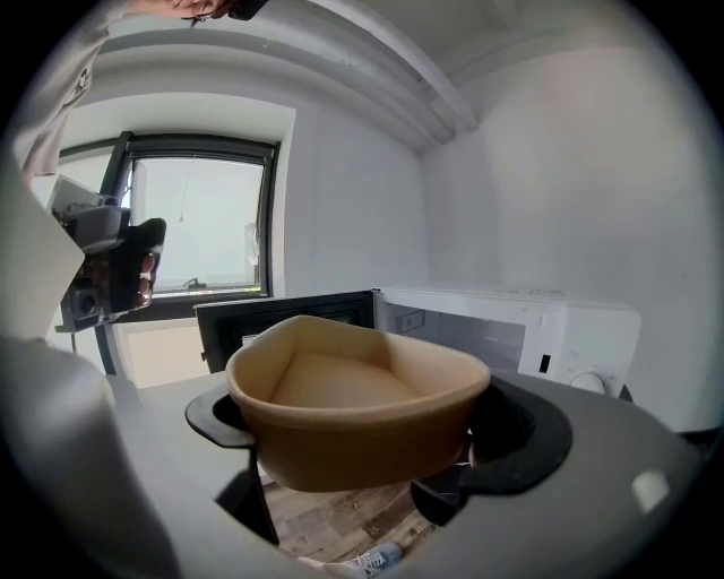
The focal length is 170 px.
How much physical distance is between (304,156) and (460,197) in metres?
0.98

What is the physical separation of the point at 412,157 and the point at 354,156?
0.64 m

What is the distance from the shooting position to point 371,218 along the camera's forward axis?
879 mm

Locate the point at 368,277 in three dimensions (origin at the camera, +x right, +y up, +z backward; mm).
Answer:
(24, 54, -879)

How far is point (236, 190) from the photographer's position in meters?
0.76

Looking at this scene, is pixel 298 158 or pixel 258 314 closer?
pixel 258 314

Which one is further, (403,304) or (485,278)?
(485,278)

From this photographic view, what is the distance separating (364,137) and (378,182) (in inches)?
12.31

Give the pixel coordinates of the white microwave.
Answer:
(532, 327)

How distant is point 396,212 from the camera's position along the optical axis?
101.0 cm

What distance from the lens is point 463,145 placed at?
2.892ft

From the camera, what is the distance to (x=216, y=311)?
0.23 meters

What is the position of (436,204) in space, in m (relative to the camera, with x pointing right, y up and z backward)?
(0.537, 0.623, -1.134)

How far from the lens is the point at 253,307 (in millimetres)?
259

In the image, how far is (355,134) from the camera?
789 millimetres

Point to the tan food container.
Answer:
(353, 413)

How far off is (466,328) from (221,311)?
0.60m

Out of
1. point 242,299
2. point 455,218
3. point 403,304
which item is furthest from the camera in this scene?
point 455,218

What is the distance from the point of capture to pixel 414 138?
1.01 m
